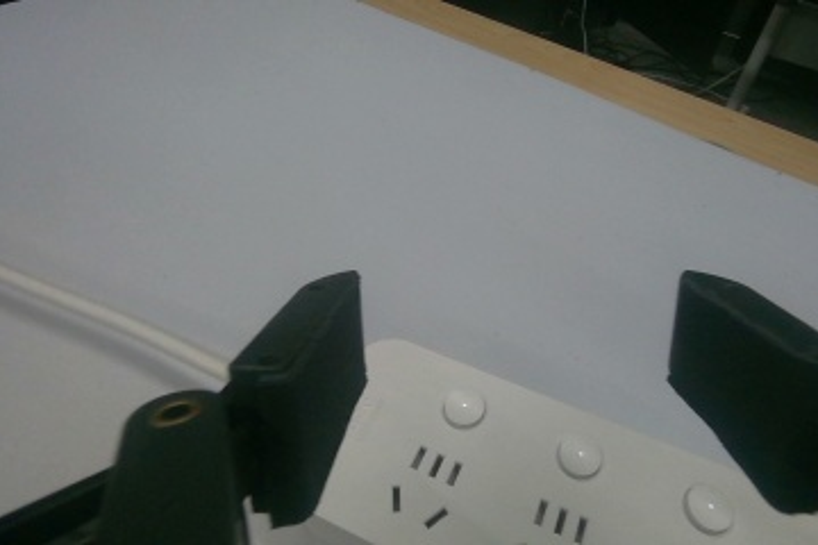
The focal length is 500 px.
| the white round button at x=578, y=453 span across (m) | 0.014 |
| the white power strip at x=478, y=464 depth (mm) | 159 |
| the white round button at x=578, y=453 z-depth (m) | 0.161 |
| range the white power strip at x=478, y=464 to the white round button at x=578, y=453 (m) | 0.033 |
